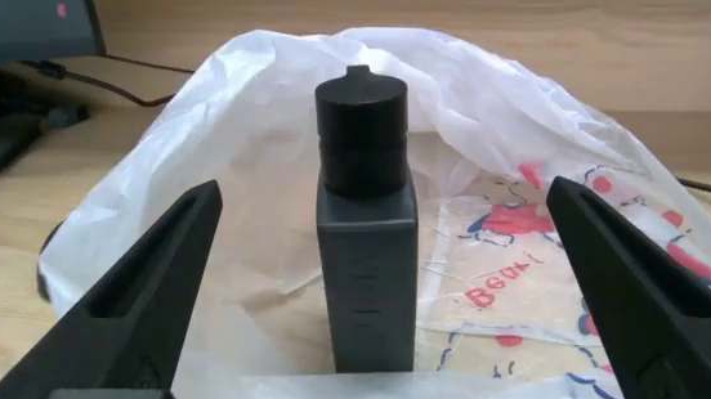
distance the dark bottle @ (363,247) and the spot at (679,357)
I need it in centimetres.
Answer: 8.7 cm
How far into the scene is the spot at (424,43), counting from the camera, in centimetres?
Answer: 28.3 cm
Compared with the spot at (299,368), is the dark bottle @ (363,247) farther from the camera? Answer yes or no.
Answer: No
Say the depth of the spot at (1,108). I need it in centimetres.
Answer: 52.3 cm
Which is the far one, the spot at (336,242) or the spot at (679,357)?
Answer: The spot at (336,242)
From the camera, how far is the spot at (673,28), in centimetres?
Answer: 42.3 cm
